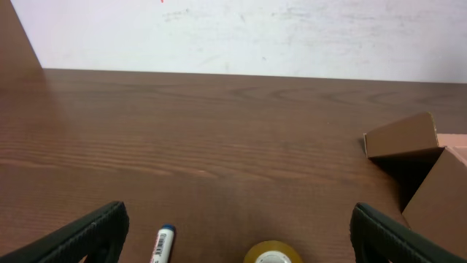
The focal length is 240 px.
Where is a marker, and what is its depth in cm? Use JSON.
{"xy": [163, 247], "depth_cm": 22.0}
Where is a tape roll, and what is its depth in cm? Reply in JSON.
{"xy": [273, 251], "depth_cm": 21.4}
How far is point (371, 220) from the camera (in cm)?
8.0
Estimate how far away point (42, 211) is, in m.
0.268
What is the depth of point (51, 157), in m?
0.344
